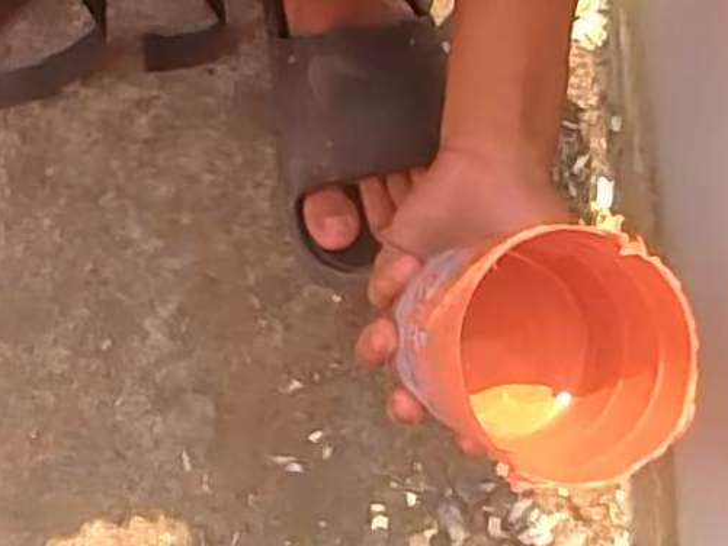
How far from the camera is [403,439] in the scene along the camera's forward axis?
0.55 metres

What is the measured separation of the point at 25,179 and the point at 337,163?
0.679ft

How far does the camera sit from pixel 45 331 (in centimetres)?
57.0

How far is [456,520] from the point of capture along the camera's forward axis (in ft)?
1.78

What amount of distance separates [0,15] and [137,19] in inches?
3.38

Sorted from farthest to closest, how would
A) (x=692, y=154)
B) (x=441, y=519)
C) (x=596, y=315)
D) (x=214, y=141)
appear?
(x=214, y=141) → (x=441, y=519) → (x=692, y=154) → (x=596, y=315)

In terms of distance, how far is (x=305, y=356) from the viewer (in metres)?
0.57

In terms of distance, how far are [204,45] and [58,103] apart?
0.10m

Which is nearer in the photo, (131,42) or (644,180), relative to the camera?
(644,180)

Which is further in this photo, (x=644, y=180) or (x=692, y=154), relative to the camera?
(x=644, y=180)

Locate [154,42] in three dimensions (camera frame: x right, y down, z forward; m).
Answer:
(-0.137, -0.151, 0.621)

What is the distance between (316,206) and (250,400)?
0.12 m

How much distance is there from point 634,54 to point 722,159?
0.507 ft

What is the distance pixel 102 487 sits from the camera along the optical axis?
549 millimetres

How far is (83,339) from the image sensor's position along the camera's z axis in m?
0.57

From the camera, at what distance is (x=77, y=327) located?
1.874 ft

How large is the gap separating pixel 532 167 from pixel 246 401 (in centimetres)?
22.1

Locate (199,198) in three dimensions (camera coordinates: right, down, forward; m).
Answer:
(-0.102, -0.047, 0.591)

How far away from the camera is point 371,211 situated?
54.7 cm

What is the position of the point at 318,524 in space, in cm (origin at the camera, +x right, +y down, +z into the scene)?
(-2.6, 14.4, 54.2)

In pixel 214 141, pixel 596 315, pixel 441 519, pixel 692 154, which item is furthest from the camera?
pixel 214 141

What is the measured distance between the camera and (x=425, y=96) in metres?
0.52

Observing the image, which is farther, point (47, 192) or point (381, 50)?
point (47, 192)
